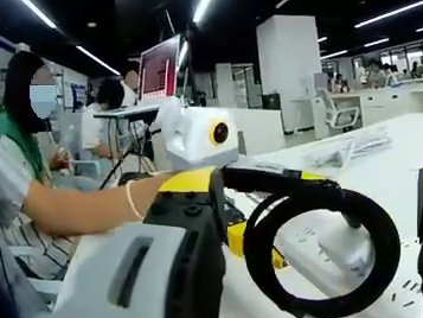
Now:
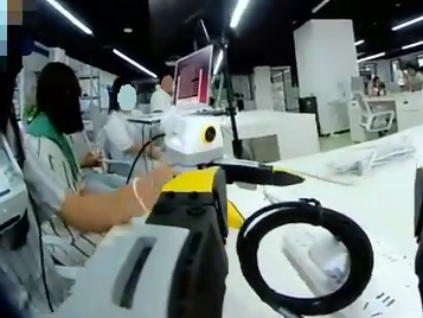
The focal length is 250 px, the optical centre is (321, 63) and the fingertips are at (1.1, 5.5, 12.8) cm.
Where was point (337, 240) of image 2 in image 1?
[354, 226]
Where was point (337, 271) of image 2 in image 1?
[359, 261]
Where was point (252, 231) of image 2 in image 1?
[266, 221]
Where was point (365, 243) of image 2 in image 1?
[391, 225]
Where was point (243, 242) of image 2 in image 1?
[254, 234]
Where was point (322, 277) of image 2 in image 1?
[336, 272]
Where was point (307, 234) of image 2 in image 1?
[307, 228]
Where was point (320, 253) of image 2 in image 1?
[338, 242]
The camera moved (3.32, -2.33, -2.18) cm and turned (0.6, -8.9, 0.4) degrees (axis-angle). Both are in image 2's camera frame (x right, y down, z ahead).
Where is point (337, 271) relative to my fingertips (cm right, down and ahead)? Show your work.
Match in image 1: (359, 261)
Lens distortion: too large to triangulate
Estimated depth ≈ 13.7 cm
Right of the camera ≈ 1.2 cm
Down from the camera ≈ 15.4 cm
From the fingertips = (right, down, depth) - fingertips = (1.2, 15.4, 13.7) - (1.1, 5.5, 12.8) = (0.1, 9.9, 0.9) cm
Between the fingers? no
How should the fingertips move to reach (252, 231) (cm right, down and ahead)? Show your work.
Match in image 1: (266, 221)
Lens distortion: too large to triangulate
Estimated depth ≈ 13.8 cm
Right of the camera ≈ -4.7 cm
Down from the camera ≈ 11.5 cm
From the fingertips = (right, down, depth) - fingertips = (-4.7, 11.5, 13.8) - (1.1, 5.5, 12.8) = (-5.8, 6.0, 1.0) cm
Between the fingers? no
